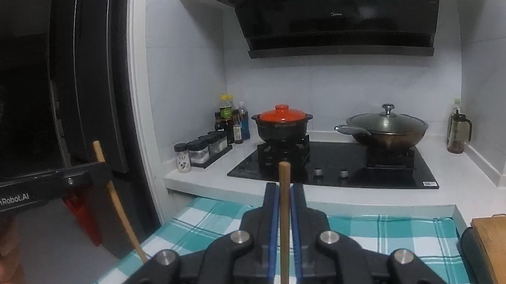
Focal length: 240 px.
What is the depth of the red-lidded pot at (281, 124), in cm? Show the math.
True span ≈ 20.4 cm
Edge pixels: (256, 123), (307, 121)
Span in pixels = √((307 - 256)² + (123 - 121)²) = 51 px
Depth = focal length · true span / span in pixels = 240 · 20.4 / 51 = 96.0 cm
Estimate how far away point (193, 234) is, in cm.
61.2
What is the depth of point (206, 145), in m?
0.980
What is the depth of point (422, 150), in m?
0.964
